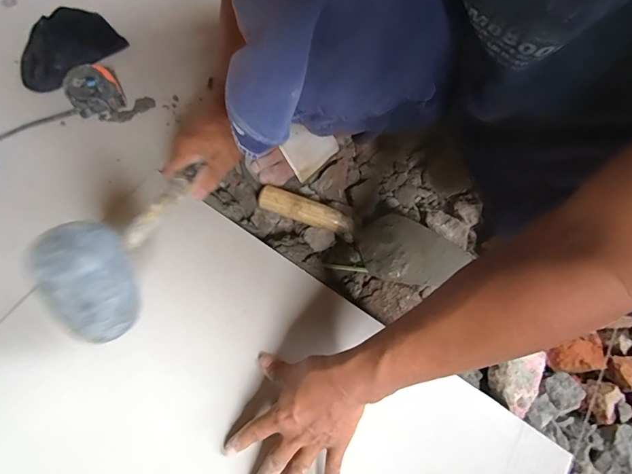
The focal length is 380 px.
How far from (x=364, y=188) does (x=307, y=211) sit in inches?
4.65

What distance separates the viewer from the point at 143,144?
532mm

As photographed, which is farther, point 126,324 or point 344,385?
point 344,385

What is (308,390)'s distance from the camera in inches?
13.72

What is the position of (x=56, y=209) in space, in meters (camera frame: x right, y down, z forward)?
(-0.331, -0.035, 0.469)

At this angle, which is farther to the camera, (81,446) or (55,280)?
(81,446)

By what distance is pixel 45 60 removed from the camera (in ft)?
1.711

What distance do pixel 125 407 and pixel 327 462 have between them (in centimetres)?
22.5

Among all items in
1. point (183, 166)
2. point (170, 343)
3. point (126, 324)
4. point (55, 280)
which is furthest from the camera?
point (170, 343)

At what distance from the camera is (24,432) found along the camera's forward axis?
15.75 inches

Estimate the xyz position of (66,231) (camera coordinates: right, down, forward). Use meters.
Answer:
(-0.166, -0.004, 0.245)

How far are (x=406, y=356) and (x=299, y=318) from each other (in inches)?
7.14

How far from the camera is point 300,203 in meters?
0.502

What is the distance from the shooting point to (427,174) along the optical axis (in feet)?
1.955

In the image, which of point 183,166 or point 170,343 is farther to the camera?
point 170,343

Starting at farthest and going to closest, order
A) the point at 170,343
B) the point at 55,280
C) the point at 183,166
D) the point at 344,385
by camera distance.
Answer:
the point at 170,343
the point at 183,166
the point at 344,385
the point at 55,280

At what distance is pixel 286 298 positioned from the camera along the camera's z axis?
46.4 cm

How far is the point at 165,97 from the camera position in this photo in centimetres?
55.6

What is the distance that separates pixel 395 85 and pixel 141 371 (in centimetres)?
38.6

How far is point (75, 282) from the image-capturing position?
0.757 ft

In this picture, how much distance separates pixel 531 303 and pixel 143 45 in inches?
24.96

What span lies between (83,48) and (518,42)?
581 millimetres

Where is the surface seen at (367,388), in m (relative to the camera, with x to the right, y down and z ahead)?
(0.043, 0.127, 0.323)
